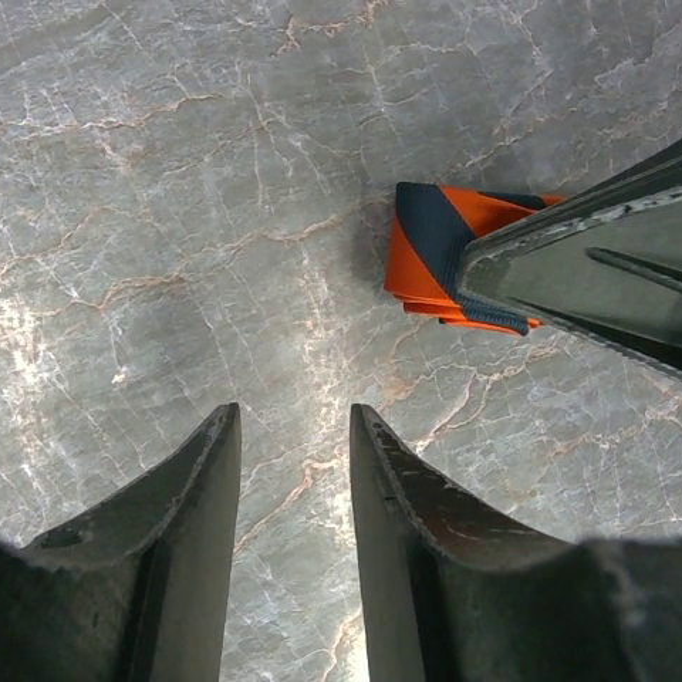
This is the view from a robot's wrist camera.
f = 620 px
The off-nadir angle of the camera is 20 deg.
